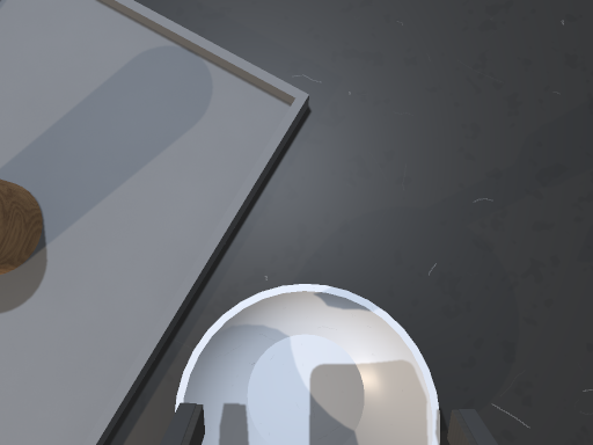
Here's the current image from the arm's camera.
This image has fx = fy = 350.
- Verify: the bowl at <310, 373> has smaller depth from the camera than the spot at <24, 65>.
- yes
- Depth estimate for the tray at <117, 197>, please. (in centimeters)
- It's about 18.2 cm away.
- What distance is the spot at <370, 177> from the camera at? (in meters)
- The spot at <370, 177> sits about 0.185 m away.
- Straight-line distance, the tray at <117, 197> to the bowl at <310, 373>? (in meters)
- approx 0.133 m
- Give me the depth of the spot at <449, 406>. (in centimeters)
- About 16.9 cm from the camera.
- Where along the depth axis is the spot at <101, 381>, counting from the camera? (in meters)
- Approximately 0.170 m.
